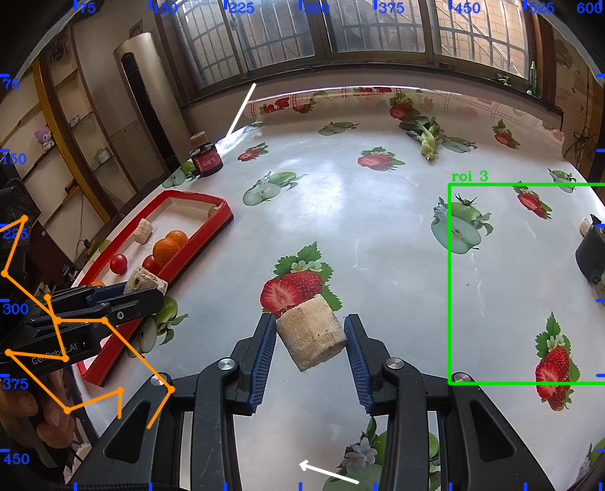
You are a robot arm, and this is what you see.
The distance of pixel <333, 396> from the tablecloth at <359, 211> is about 198 mm.
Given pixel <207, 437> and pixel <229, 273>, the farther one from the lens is pixel <229, 273>.
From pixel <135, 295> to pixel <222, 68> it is 2184 mm.
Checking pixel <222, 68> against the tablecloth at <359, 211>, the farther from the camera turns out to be pixel <222, 68>.
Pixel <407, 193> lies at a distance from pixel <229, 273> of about 235 mm.
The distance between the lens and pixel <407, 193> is 270 mm.
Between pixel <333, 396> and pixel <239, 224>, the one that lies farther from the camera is pixel <239, 224>.
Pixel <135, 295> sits 127 mm from the camera.
